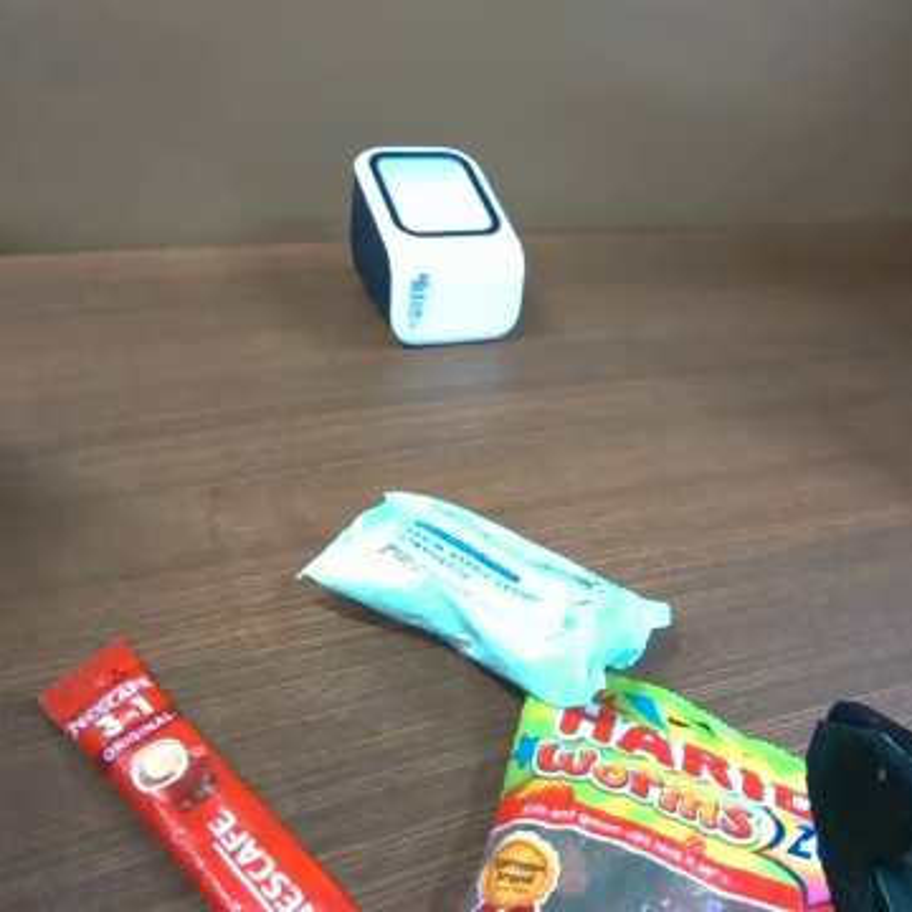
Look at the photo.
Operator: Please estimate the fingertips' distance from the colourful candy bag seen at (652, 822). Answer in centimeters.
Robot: 17.8 centimetres
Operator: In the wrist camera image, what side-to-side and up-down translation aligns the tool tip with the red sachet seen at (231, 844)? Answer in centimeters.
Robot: Left 5.0 centimetres / down 13.6 centimetres
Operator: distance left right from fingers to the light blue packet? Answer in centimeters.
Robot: Right 1.2 centimetres
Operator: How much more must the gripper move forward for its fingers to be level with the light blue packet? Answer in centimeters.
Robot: 20.0 centimetres
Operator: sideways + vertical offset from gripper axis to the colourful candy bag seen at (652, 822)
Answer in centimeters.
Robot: Right 7.3 centimetres / down 12.9 centimetres
